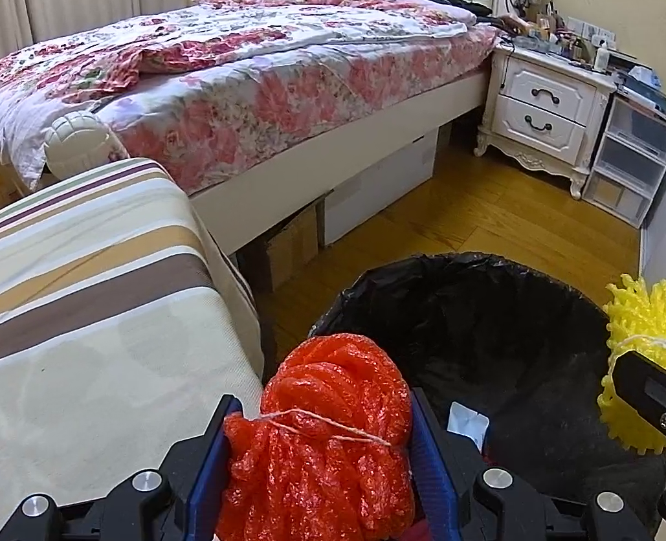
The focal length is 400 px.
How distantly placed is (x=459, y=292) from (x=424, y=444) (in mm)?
247

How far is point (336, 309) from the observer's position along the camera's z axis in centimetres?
26.8

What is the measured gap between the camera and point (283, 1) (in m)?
1.65

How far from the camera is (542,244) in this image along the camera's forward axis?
49.73 inches

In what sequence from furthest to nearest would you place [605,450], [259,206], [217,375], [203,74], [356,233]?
[356,233] → [259,206] → [203,74] → [605,450] → [217,375]

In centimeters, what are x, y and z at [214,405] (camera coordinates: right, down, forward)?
(-4.6, 5.2, 14.3)

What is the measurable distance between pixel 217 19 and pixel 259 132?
71.8 cm

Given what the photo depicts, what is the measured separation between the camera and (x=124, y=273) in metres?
0.20

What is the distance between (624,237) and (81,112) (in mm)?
1798

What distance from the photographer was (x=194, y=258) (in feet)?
0.69

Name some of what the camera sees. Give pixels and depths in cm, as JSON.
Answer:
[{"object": "black-lined trash bin", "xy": [445, 285], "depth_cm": 31.7}, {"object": "striped tablecloth", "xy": [57, 336], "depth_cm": 16.1}, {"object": "floral bed", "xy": [251, 65], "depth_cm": 65.2}, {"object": "white nightstand", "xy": [545, 105], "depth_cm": 138.6}]

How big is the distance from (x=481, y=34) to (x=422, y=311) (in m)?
1.50

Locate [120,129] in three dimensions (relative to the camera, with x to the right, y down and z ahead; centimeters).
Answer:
(-30.3, -21.0, 49.1)

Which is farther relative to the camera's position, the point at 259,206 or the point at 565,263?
the point at 565,263

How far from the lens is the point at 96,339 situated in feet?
0.53

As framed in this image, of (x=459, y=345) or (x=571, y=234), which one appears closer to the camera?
(x=459, y=345)

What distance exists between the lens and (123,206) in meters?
0.25

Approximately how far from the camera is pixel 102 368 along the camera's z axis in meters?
0.15
